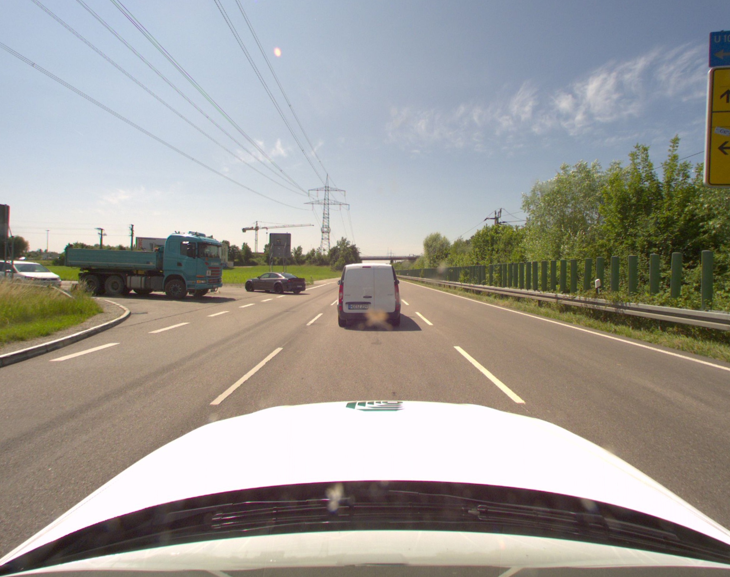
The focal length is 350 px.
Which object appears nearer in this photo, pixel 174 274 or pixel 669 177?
pixel 669 177

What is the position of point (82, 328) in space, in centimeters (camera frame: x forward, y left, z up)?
(918, 729, -100)

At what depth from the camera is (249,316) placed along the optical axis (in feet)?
39.3

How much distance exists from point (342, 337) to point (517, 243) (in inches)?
741

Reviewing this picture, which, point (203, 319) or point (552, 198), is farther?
point (552, 198)

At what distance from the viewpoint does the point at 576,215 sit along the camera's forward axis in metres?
16.2

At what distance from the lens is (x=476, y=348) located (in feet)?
22.5

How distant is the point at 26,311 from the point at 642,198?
1939cm

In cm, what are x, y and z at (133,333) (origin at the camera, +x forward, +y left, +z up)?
(915, 597, -112)

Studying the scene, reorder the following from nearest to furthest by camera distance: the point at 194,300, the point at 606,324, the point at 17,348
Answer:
the point at 17,348 → the point at 606,324 → the point at 194,300

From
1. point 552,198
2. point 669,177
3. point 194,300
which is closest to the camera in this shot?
point 669,177

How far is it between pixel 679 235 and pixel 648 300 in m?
4.41

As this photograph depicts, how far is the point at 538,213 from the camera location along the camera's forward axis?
58.8 ft

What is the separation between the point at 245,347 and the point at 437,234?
4760 cm

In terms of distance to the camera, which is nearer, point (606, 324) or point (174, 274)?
point (606, 324)

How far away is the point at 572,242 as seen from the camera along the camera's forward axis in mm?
15607

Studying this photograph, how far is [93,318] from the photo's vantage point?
1103cm

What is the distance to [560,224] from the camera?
1729cm

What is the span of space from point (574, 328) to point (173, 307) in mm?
14839

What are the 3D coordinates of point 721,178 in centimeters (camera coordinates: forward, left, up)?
(711, -751, 229)

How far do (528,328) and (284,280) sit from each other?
17650 mm

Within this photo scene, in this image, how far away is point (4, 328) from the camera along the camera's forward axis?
8.47m

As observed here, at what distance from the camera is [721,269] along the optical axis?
10.7m
